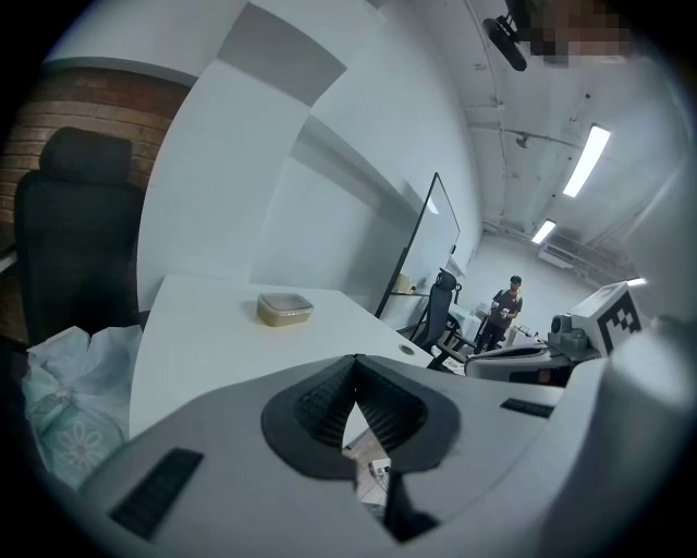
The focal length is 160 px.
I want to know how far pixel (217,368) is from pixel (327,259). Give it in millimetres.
roughly 824 millimeters
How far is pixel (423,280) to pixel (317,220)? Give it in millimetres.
roughly 1019 millimeters
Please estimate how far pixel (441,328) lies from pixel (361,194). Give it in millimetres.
roughly 1289 millimeters
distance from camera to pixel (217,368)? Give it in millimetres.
roughly 214 millimeters
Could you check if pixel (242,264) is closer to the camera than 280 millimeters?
no
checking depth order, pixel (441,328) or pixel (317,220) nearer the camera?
pixel (317,220)
